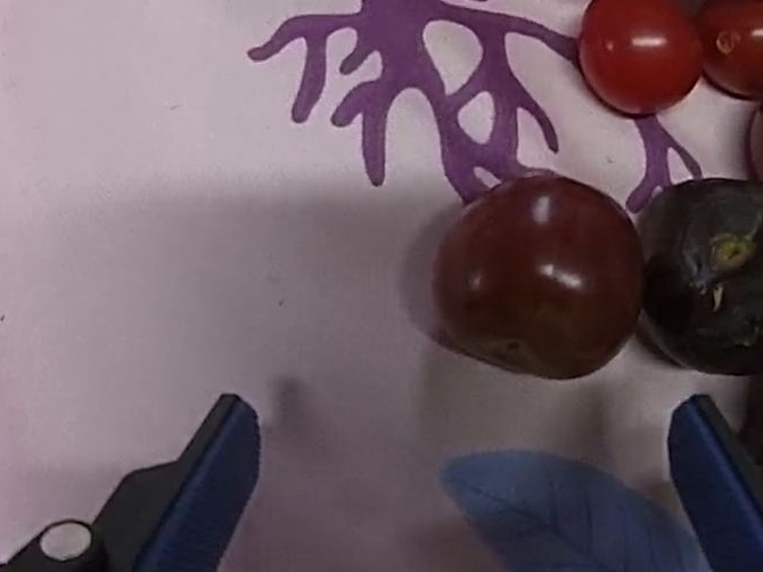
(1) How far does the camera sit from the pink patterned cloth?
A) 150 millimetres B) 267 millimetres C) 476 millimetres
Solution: A)
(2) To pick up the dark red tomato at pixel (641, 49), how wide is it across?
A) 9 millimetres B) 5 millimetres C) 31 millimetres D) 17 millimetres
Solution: C)
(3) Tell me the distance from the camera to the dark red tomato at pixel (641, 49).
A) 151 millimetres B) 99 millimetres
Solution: A)
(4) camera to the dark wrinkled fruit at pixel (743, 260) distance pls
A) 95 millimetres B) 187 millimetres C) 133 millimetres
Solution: C)
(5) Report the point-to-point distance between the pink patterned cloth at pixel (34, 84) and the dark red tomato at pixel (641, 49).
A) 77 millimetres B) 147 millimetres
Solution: B)
